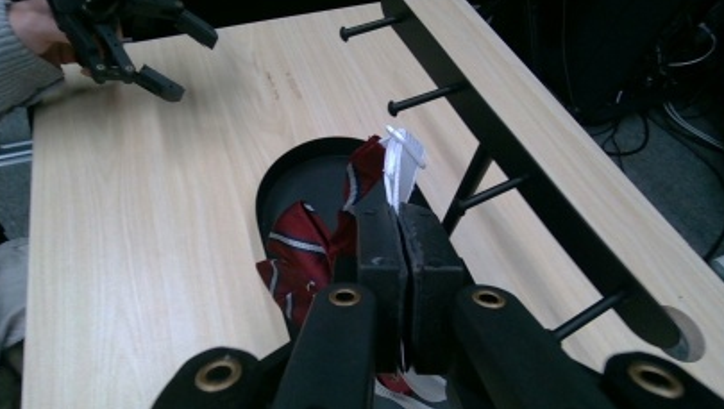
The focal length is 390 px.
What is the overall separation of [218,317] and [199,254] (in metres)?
0.063

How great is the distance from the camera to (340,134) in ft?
1.451

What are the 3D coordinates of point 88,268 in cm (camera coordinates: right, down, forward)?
(-24.3, 5.7, 33.8)

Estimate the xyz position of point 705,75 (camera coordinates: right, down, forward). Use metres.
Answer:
(1.208, -0.454, 1.383)

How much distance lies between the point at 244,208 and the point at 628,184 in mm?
419

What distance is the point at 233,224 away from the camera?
37.2 cm

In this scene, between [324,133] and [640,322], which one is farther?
[324,133]

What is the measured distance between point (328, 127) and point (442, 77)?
0.236 meters

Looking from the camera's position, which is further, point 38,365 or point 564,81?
point 564,81

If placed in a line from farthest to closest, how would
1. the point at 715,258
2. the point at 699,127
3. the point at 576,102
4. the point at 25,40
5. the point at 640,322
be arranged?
1. the point at 699,127
2. the point at 576,102
3. the point at 715,258
4. the point at 25,40
5. the point at 640,322

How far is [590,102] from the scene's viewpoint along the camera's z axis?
1.316 metres

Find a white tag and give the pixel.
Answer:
(404, 166)

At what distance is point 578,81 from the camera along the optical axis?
1317 millimetres

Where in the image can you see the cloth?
[303,247]

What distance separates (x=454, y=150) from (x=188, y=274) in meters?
0.303

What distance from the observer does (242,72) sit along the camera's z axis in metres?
0.487

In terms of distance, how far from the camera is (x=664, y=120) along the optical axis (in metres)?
1.478

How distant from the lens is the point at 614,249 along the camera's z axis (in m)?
0.391

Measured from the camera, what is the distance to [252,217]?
14.89 inches
